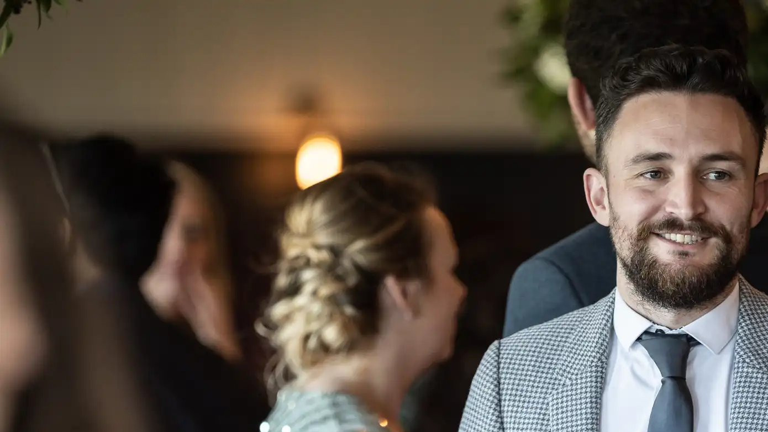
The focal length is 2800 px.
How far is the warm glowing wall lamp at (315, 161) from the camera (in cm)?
678.4
